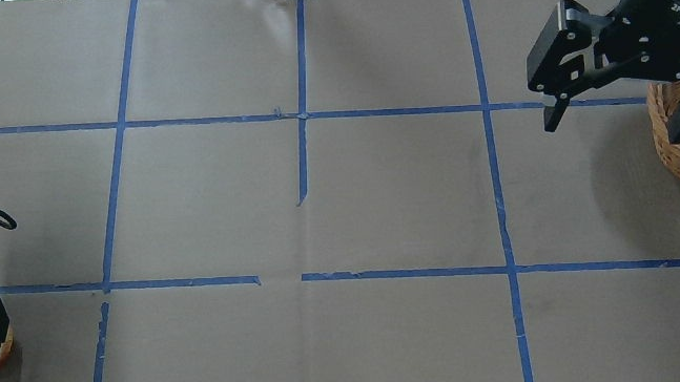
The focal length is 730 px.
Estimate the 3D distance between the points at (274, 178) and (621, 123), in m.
0.454
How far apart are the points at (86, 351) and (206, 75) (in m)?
0.425
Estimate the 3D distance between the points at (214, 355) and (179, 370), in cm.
4.5
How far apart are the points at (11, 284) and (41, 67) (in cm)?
34.0
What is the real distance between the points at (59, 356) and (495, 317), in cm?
51.1
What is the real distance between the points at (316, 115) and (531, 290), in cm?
36.1
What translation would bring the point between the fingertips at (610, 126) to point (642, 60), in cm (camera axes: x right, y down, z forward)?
-1.8, -2.3, -8.7
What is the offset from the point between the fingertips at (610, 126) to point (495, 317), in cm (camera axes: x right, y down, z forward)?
-0.4, 15.6, 29.5
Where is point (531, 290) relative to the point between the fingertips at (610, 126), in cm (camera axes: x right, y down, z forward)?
4.2, 12.4, 30.8
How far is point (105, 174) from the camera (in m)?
0.959
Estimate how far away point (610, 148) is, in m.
0.937
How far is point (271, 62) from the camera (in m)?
1.029
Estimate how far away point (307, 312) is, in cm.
86.5
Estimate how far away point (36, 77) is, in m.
1.037
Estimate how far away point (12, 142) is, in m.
0.991
